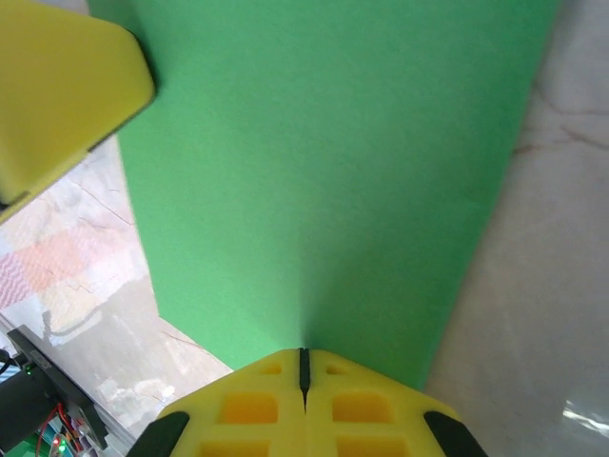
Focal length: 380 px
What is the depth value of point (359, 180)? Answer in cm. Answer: Point (359, 180) sits about 6.4 cm away.
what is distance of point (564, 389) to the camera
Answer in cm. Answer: Somewhere near 5.7 cm.
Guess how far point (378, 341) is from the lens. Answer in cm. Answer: Estimated at 7.8 cm.
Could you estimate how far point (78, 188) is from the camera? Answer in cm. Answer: Point (78, 188) sits about 14.1 cm away.
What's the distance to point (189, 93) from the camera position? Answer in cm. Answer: It's 8.0 cm away.
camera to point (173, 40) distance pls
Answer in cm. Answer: About 7.6 cm.
